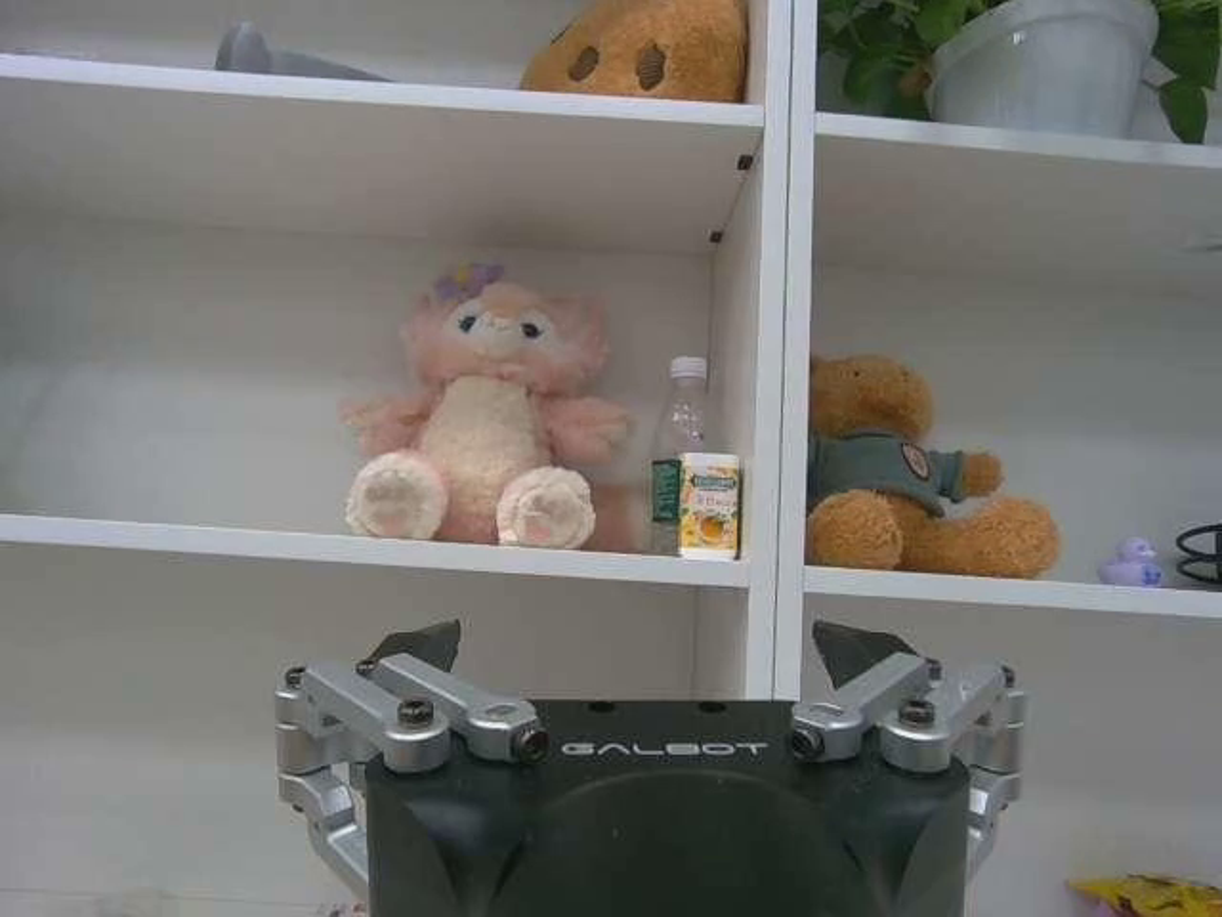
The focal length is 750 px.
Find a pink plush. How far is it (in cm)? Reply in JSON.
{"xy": [468, 449], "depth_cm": 61.5}
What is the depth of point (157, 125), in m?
0.600
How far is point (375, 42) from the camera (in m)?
0.819
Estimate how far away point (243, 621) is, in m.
0.731
